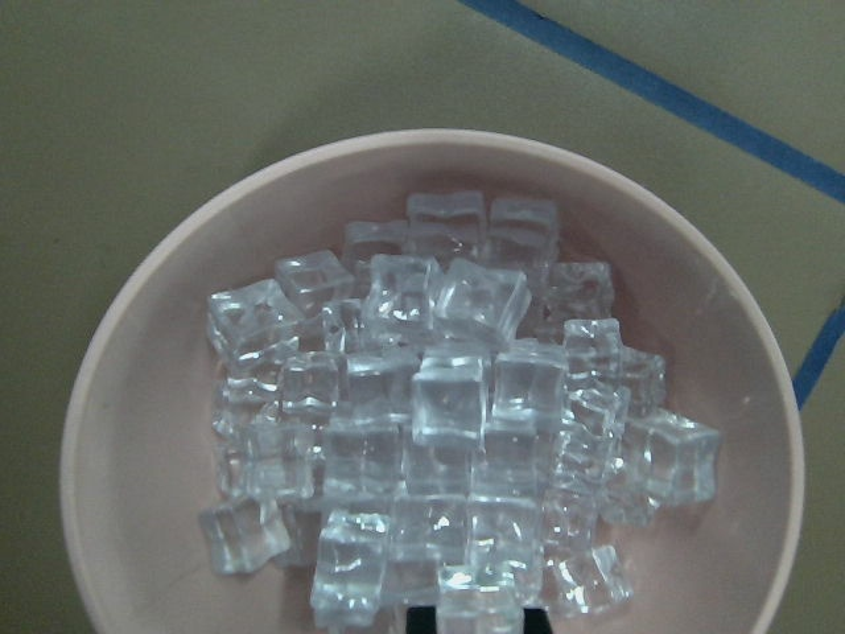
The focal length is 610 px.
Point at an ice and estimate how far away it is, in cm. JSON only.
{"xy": [244, 531], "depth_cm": 21.7}
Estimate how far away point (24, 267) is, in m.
0.251
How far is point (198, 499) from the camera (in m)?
0.217
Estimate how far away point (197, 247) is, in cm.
16.2
